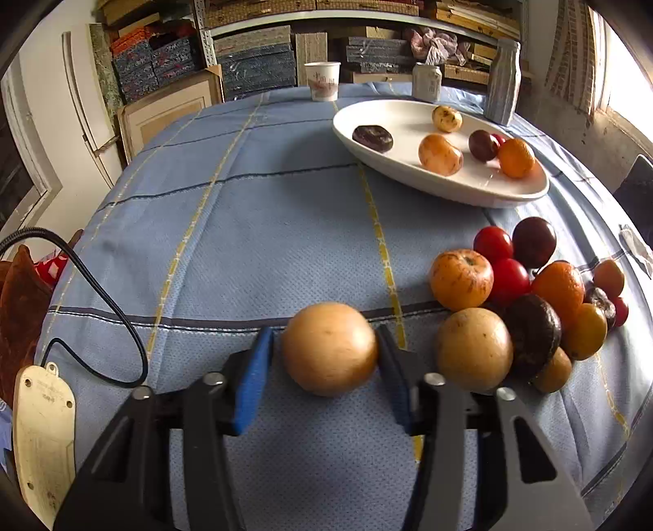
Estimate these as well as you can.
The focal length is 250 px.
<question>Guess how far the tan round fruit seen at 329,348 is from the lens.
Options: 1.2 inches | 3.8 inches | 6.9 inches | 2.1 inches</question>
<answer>3.8 inches</answer>
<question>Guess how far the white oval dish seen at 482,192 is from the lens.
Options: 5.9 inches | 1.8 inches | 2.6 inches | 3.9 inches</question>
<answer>5.9 inches</answer>
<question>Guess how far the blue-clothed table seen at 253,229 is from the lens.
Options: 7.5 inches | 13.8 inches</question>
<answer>7.5 inches</answer>
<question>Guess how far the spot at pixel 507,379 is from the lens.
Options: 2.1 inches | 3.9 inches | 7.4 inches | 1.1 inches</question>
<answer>3.9 inches</answer>
